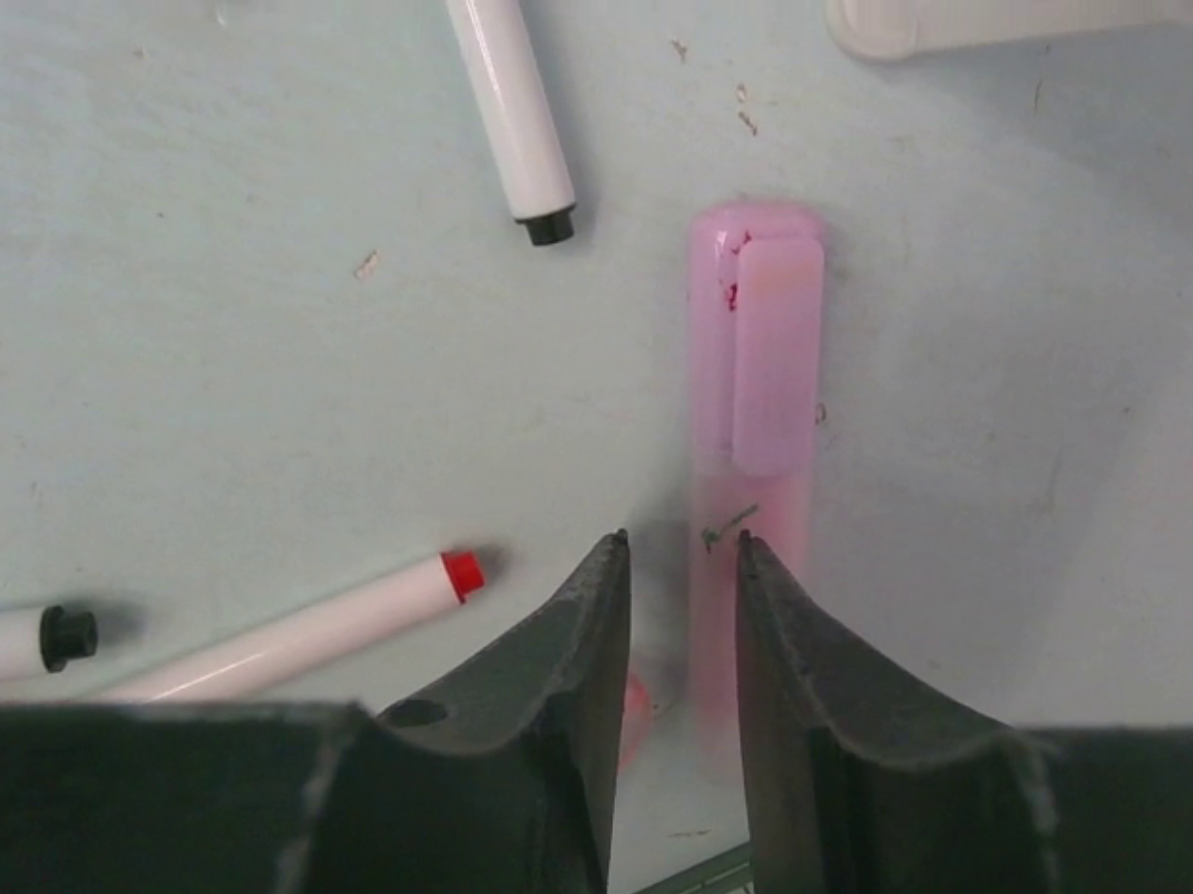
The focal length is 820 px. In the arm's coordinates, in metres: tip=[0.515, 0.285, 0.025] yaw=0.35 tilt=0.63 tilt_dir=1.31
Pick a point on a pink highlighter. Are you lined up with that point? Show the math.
Pink highlighter: at (756, 252)
Going straight down, the gripper lands at: (659, 526)
Gap right in the image ≈ 0.010 m
Gap up in the image ≈ 0.054 m
Image right, in the arm's axes = (cos(yaw), sin(yaw)) = (cos(0.35), sin(0.35)) = (0.939, 0.343)
Image up, in the arm's axes = (-sin(yaw), cos(yaw)) = (-0.343, 0.939)
Move = gap right * image right + gap up * image up = 0.010 * (0.939, 0.343) + 0.054 * (-0.343, 0.939) = (-0.009, 0.054) m
Target = tip + move = (0.515, 0.285) + (-0.009, 0.054) = (0.506, 0.339) m
Length of the move = sqrt((-0.009)^2 + 0.054^2) = 0.055 m
Lined up (within 0.02 m)? 0.055 >= 0.02, so no
